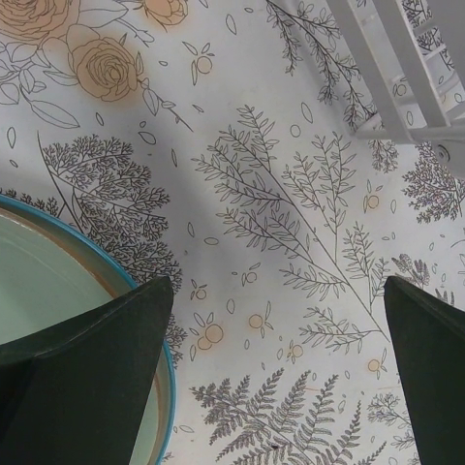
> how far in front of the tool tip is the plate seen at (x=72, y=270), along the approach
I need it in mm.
9 mm
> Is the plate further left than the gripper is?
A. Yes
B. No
A
